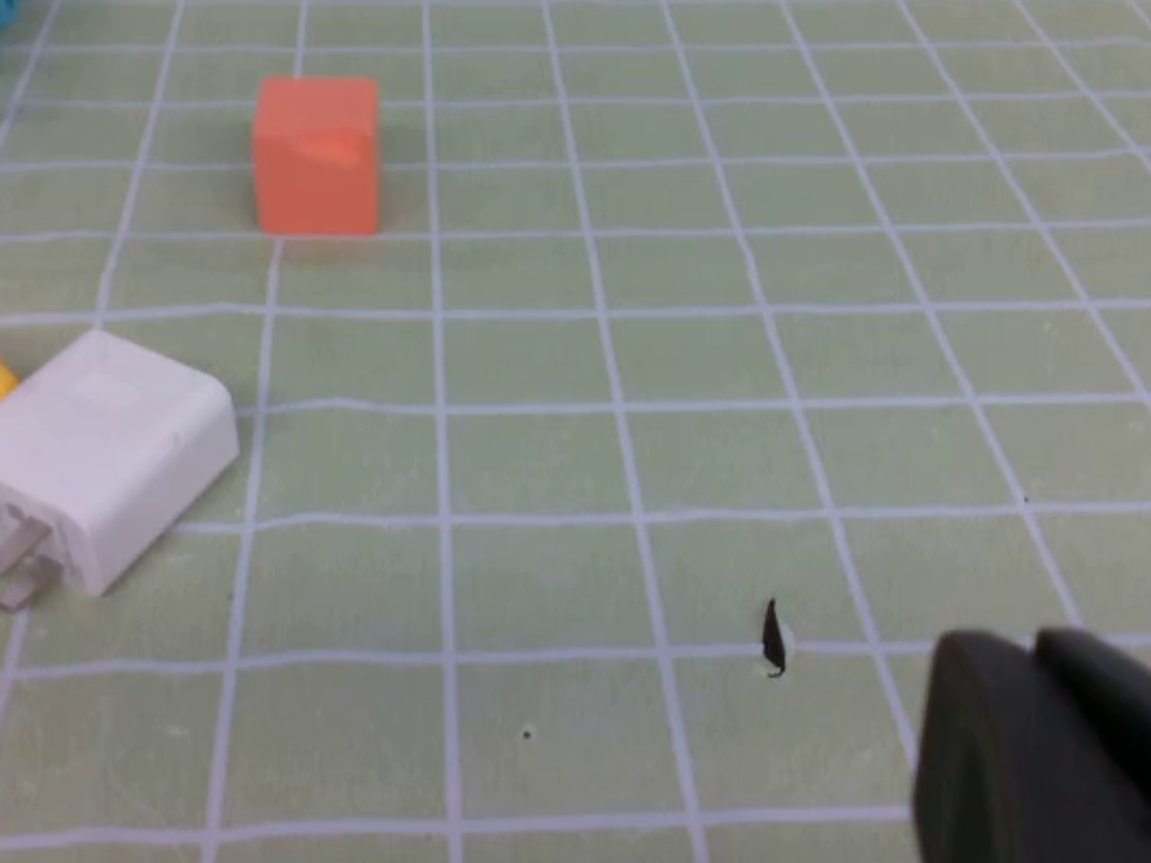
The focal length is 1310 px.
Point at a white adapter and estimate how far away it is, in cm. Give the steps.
Pixel: (101, 447)
Endpoints: (20, 385), (151, 542)
Apparent size = √((151 − 20)² + (542 − 385)²) = 204 px
Physical size ≈ 5.2 cm
Depth = focal length × physical size / apparent size = 1310 × 5.2 / 204 = 33.4 cm
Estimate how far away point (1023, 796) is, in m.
0.085
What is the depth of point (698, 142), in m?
0.486
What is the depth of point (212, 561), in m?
0.327
